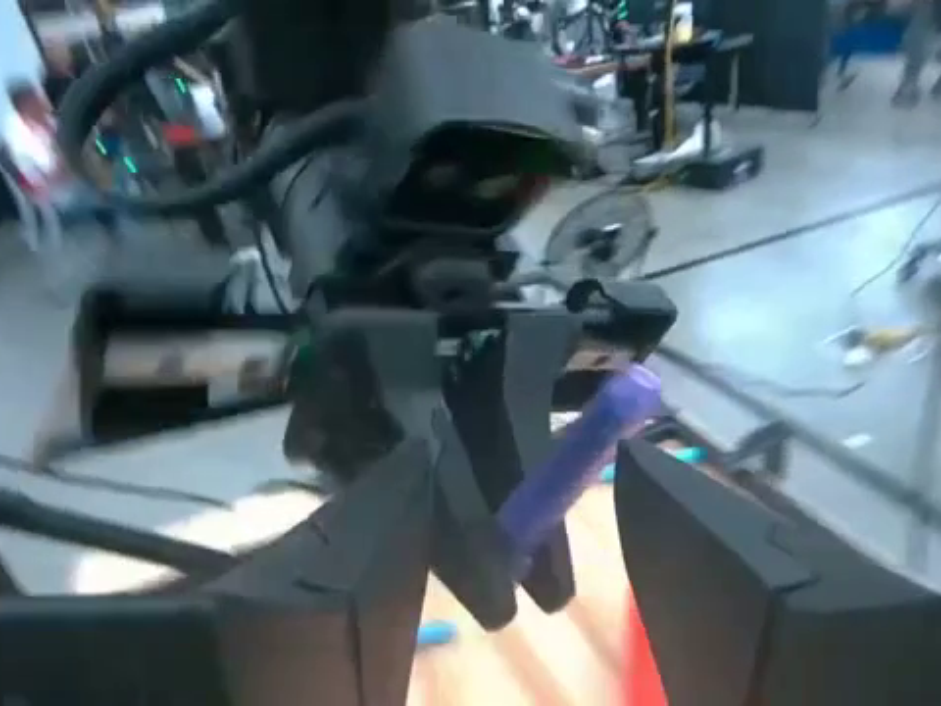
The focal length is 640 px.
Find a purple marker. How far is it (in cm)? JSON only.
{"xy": [622, 404], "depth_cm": 12.8}
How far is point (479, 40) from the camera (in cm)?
16.6
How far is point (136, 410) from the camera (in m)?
0.17
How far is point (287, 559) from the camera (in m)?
0.06
